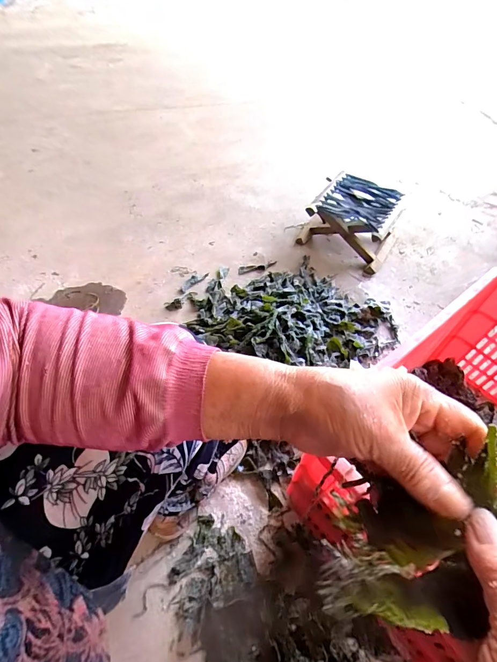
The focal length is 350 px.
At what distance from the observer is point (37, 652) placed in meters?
0.201

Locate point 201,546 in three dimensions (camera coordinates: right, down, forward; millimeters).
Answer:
(-77, 352, 571)

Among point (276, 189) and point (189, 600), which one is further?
point (276, 189)

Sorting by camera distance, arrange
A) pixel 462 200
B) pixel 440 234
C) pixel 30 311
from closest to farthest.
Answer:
1. pixel 30 311
2. pixel 440 234
3. pixel 462 200

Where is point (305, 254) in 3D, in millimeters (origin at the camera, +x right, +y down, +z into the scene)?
(170, -231, 1050)

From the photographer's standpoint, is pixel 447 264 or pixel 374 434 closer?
pixel 374 434

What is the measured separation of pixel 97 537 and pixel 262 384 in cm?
21.5

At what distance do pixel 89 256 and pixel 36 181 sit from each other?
1.571 ft

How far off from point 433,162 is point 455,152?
0.144 metres

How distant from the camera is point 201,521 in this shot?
59.5 cm

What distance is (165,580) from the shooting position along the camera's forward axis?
21.42 inches

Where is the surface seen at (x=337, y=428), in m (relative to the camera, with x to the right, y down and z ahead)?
(0.048, 0.053, 0.189)

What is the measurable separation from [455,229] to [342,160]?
21.10 inches

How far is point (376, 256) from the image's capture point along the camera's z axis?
40.88 inches

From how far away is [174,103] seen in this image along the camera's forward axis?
163.4 centimetres

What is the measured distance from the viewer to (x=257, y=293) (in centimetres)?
89.4

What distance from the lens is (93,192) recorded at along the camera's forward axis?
1.168 m

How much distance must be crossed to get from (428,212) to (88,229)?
116.2 cm

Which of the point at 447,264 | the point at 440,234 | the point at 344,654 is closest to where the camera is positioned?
the point at 344,654

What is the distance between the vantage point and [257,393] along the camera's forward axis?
20.8 cm

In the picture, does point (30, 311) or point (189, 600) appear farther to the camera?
point (189, 600)

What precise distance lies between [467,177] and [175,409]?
1.641 meters

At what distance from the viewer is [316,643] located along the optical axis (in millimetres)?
476
